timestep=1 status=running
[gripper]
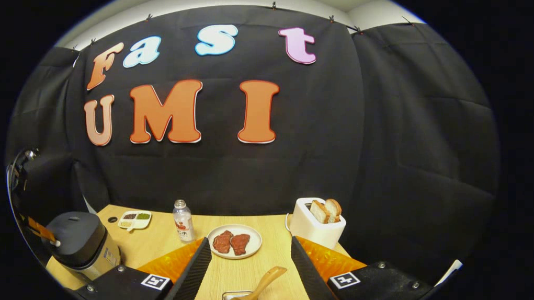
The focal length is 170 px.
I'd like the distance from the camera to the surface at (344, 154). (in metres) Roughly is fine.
0.78m.
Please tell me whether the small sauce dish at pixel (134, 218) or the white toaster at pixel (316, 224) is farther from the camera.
The small sauce dish.
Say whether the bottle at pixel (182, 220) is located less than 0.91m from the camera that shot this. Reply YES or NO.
YES.
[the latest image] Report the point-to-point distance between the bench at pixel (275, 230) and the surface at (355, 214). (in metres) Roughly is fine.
0.48m.
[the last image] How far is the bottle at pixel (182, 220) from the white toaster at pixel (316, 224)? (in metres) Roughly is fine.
0.42m.
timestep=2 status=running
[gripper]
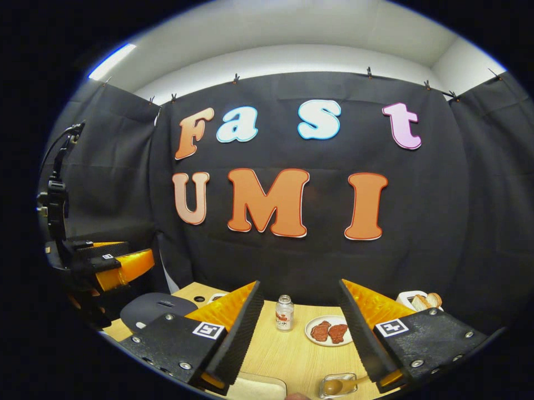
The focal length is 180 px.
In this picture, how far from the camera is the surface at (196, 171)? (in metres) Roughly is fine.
0.86m.
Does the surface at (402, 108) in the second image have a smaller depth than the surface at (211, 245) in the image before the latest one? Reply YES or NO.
NO.
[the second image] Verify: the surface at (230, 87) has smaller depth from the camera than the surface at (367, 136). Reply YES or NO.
NO.
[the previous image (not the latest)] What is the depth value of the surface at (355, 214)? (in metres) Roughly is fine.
0.77m.
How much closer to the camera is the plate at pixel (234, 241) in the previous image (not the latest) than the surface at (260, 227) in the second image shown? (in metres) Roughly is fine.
0.25m.
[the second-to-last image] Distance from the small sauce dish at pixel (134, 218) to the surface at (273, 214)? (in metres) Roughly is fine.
0.68m.
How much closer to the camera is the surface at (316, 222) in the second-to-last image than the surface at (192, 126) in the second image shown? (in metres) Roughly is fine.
0.45m.
